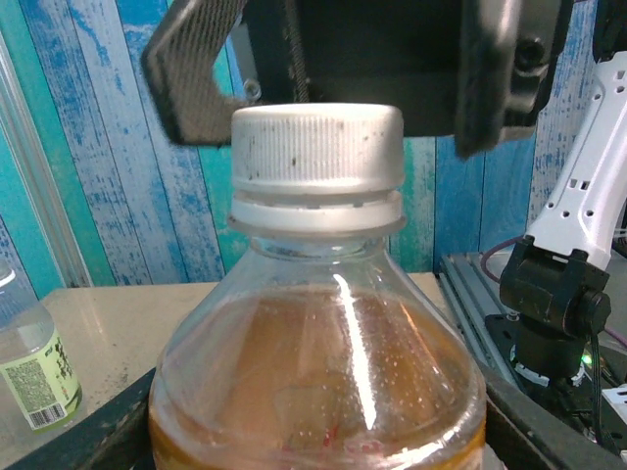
Of the surface at x=86, y=112 and the surface at x=338, y=278, the more distant from the viewpoint is the surface at x=86, y=112.
Measured from the camera, the closer of the surface at x=550, y=153 and the white cap at x=316, y=147 is the white cap at x=316, y=147.
Measured from the camera, the amber bottle at x=313, y=362 is 6.0 centimetres away.
Measured from the camera, the surface at x=583, y=296 is 33.9 centimetres away.
The surface at x=86, y=112 and the amber bottle at x=313, y=362 are 76.4 centimetres apart.
Comparing how far the surface at x=611, y=159 and the surface at x=486, y=413 are from the camera, the nearer is the surface at x=486, y=413.
The surface at x=98, y=337 sits 56.8 centimetres from the camera.
The segment joining the surface at x=550, y=153 and the white cap at x=316, y=147 has a length of 70.7 centimetres.
